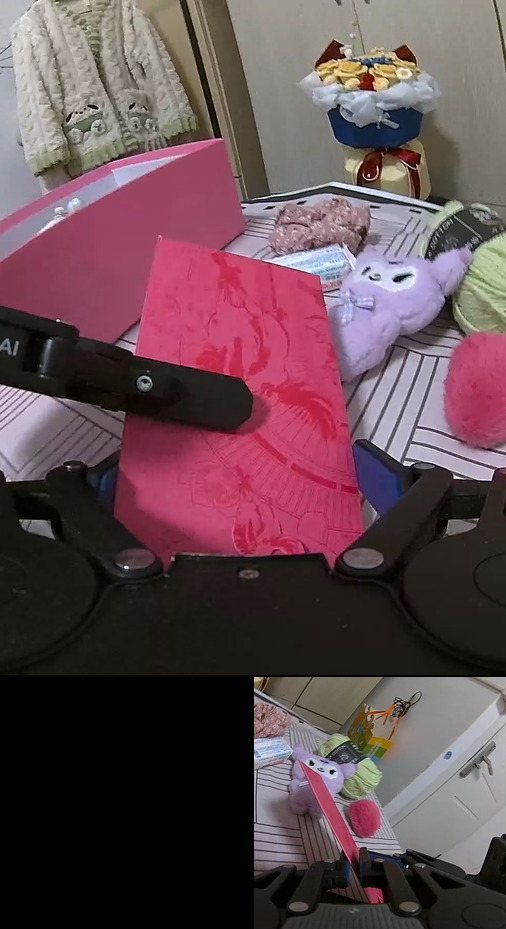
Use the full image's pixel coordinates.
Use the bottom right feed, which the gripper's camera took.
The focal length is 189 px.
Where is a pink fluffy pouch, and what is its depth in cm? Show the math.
Location: (364, 817)
Endpoints: (361, 799), (369, 837)
Size in pixels = √((369 − 361)² + (837 − 799)²) = 39 px
Physical size ≈ 5.9 cm
Depth = focal length × physical size / size in pixels = 189 × 5.9 / 39 = 28.6 cm
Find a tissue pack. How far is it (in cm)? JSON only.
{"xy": [263, 752], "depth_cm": 22.9}
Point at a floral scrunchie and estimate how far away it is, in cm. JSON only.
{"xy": [262, 719], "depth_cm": 25.8}
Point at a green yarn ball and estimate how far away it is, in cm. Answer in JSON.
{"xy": [363, 773], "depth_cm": 30.1}
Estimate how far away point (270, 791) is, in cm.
22.8
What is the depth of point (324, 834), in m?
0.246
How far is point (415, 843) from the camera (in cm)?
112.1
